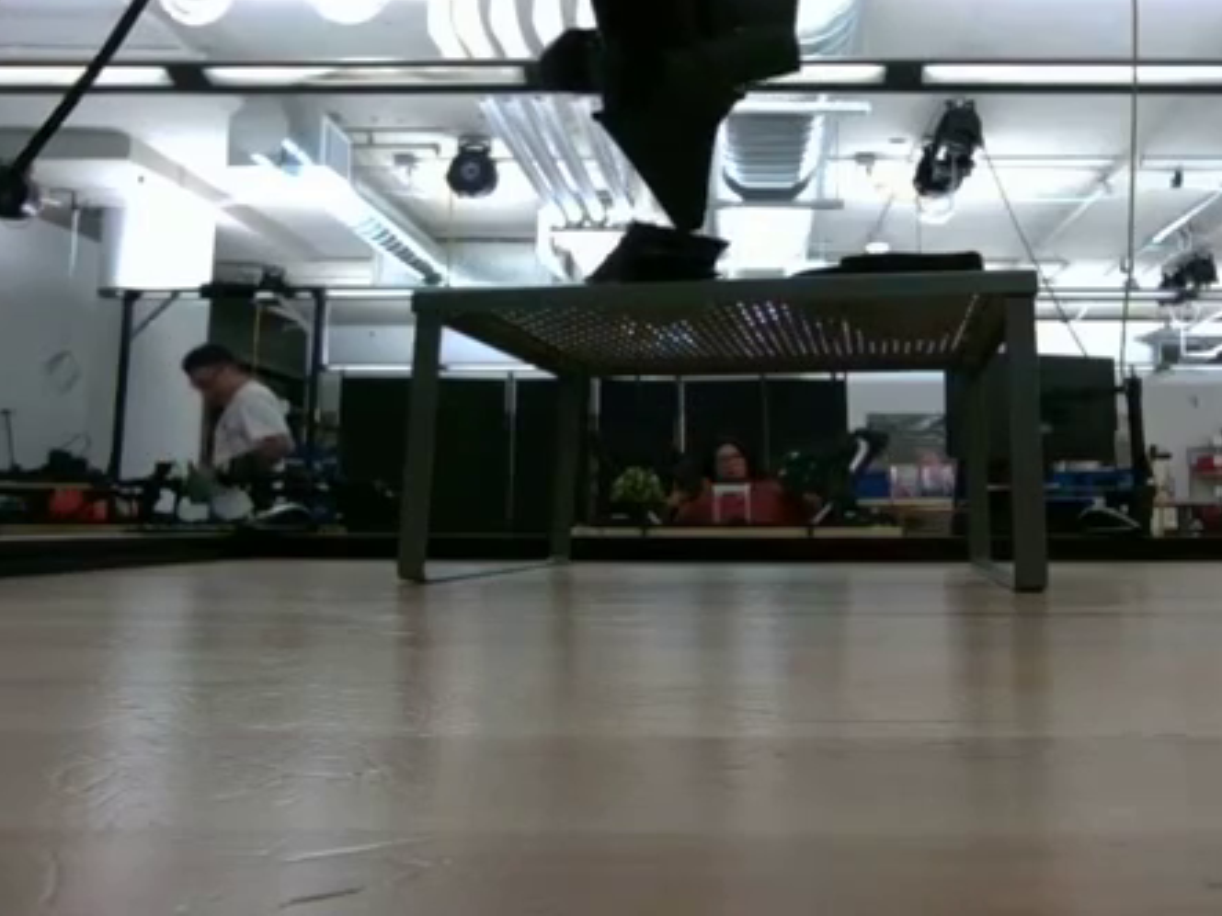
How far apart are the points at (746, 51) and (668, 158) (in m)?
0.089
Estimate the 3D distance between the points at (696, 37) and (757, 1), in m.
0.103
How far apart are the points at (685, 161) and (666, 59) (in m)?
0.077
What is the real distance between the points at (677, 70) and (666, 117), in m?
0.056
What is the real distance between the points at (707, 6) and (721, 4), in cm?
0.8
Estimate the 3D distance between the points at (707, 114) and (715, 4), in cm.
5.3
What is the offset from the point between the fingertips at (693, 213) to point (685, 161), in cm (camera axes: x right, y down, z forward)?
-0.3, -2.1, -2.9
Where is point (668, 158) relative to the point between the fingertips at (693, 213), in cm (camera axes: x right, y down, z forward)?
-1.1, -2.1, -3.7
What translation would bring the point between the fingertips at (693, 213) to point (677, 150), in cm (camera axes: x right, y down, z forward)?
-0.7, -2.5, -3.6
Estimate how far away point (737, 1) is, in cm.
46.6
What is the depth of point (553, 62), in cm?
51.2
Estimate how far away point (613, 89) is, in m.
0.483
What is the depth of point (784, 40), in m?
0.409
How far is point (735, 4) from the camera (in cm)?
46.6
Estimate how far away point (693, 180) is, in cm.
49.2
